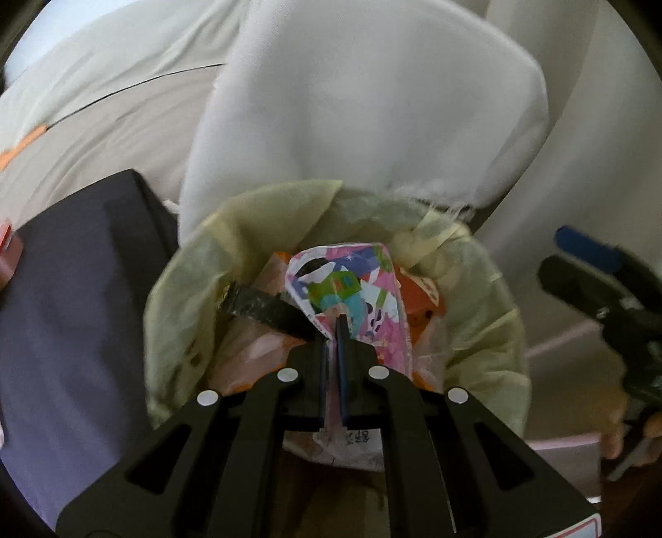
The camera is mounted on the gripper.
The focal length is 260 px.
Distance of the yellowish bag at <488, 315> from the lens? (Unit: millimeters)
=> Depth: 143 mm.
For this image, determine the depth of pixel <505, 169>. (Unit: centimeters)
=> Maybe 25.5 cm.
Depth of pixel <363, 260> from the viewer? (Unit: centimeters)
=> 13.5 cm or so.
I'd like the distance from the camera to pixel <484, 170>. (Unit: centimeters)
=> Depth: 25.4 cm.
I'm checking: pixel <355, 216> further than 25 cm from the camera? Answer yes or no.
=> No.
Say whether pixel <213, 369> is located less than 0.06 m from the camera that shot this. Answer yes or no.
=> No.
